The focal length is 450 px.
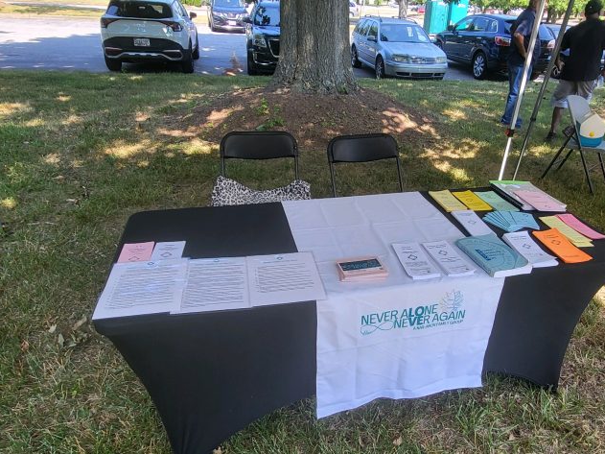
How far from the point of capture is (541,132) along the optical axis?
6.41 m

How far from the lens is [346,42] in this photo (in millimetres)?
6024

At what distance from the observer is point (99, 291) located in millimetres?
3064

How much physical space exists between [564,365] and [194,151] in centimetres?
429

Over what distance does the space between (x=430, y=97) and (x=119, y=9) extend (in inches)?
248

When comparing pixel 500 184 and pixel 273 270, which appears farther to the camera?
pixel 500 184

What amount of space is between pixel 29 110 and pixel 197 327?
255 inches

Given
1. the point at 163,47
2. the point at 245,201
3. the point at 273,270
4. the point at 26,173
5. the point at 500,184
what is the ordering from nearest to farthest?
the point at 273,270 < the point at 500,184 < the point at 245,201 < the point at 26,173 < the point at 163,47

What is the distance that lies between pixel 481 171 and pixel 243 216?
142 inches

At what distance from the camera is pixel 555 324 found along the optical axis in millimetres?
1962

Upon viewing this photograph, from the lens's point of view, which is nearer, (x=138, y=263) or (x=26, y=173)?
(x=138, y=263)

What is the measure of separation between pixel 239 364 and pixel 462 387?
1016 millimetres

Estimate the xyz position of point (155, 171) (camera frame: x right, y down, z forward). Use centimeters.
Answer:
(-148, -57, 484)

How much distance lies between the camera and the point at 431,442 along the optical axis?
6.58 feet

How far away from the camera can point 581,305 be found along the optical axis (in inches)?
76.0

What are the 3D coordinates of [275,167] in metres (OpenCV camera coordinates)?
(-0.27, -0.65, 4.96)

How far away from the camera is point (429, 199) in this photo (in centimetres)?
242

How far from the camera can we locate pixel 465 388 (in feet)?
6.98

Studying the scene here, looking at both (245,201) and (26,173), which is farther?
(26,173)

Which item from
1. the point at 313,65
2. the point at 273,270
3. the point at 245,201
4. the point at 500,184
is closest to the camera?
the point at 273,270

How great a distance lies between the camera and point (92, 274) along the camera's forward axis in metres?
3.22

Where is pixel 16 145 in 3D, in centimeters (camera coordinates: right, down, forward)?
(-314, -91, 541)

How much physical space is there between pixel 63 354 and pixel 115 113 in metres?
4.81
